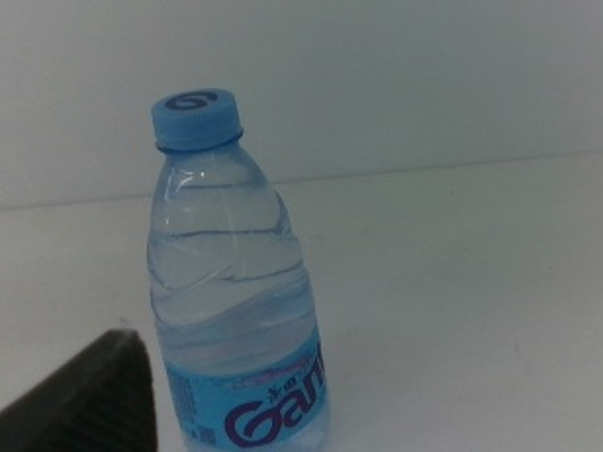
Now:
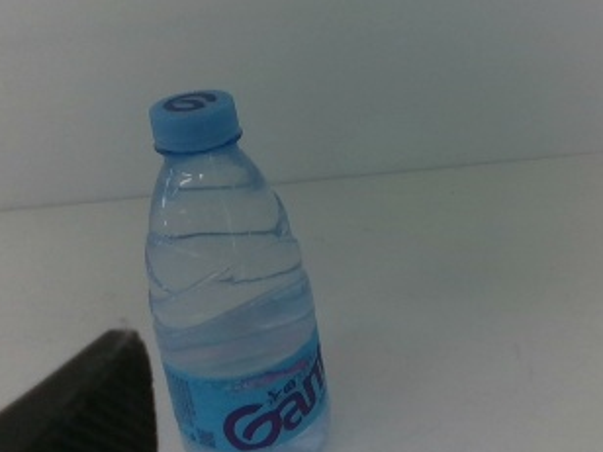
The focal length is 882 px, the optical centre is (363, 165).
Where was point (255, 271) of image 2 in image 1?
[256, 269]
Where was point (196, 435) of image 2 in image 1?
[197, 432]
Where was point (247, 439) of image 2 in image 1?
[248, 436]
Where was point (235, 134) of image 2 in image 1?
[237, 132]
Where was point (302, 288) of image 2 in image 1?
[302, 286]
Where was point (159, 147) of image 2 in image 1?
[161, 145]
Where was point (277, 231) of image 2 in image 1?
[278, 230]
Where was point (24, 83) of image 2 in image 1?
[25, 82]
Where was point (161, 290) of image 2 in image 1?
[162, 288]
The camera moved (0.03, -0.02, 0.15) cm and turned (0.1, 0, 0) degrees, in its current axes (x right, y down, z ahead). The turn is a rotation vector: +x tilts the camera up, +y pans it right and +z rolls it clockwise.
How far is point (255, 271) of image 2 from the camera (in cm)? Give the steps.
In image 1: (256, 269)
Lens distortion: small
Without the rotation = (256, 269) rotated by (-0.1, 0, 0) degrees = (256, 271)
Parallax in x = 256 - 255 = 1 px, too small to triangulate
Estimated depth ≈ 34.5 cm
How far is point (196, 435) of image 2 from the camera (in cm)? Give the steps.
In image 1: (197, 432)
Lens distortion: small
Without the rotation = (197, 432) rotated by (-0.1, 0, 0) degrees = (197, 434)
Parallax in x = 197 - 196 = 1 px, too small to triangulate
Estimated depth ≈ 35.8 cm
